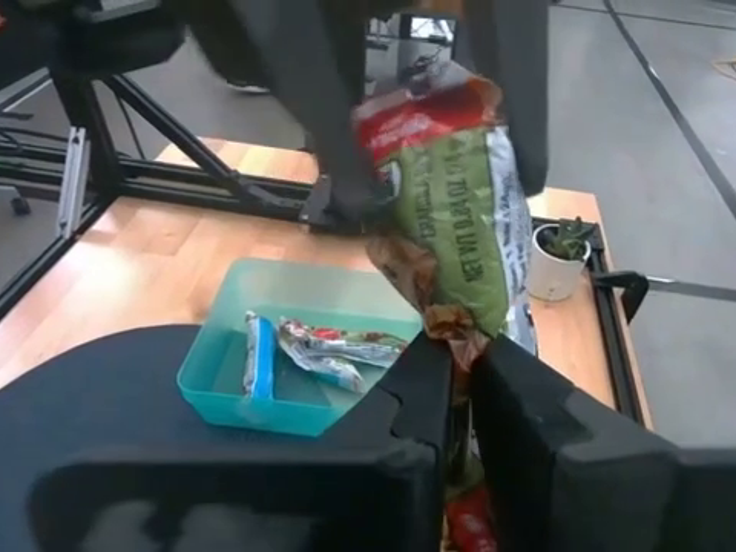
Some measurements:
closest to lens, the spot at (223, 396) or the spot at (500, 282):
The spot at (500, 282).
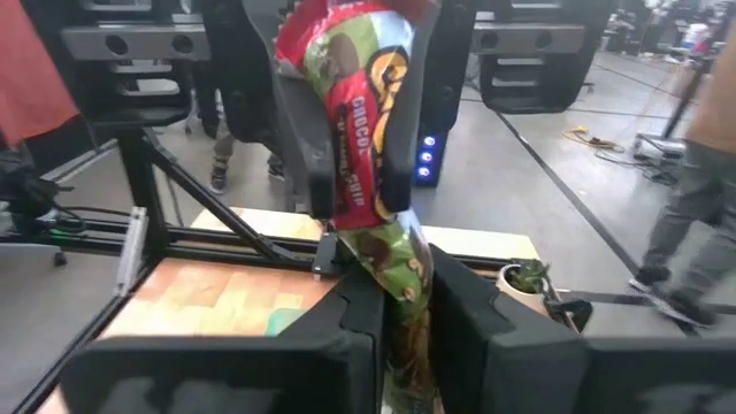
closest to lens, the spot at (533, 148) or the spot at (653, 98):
The spot at (533, 148).
